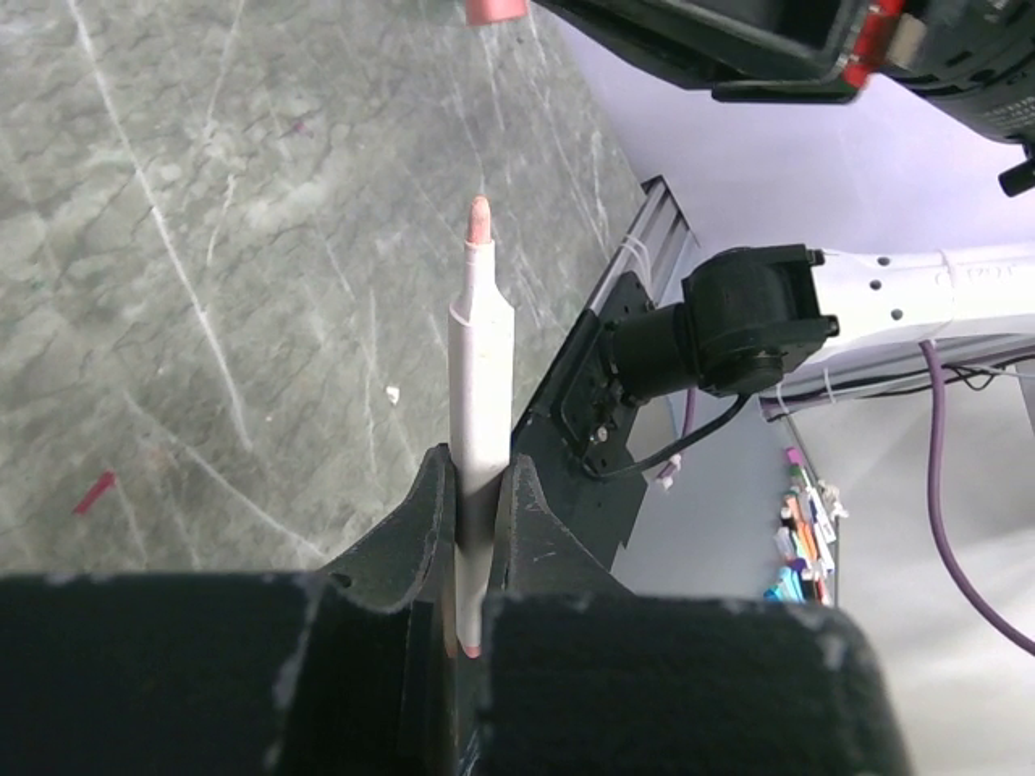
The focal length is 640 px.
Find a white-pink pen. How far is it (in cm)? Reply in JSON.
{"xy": [479, 314], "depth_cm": 11.2}
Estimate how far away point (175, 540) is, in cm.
22.0
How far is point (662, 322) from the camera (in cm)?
43.9
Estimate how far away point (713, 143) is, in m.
0.647
